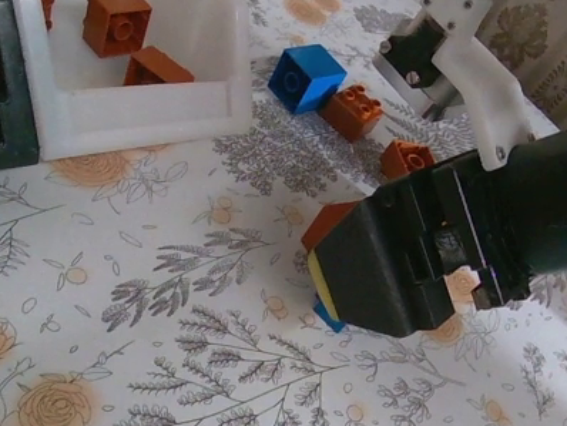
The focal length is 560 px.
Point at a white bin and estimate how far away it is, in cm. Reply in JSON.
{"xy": [143, 108], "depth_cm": 27.3}
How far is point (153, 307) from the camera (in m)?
0.26
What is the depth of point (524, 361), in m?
0.35
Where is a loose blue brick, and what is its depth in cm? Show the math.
Position in the image: (307, 77)
Opposite edges: (280, 100), (328, 53)
Apparent size = sqrt((328 - 280)**2 + (100 - 53)**2) = 67 px
Actual size ~ 4.7 cm
Depth = focal length * actual size / apparent size = 560 * 4.7 / 67 = 39.3 cm
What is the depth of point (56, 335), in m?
0.23
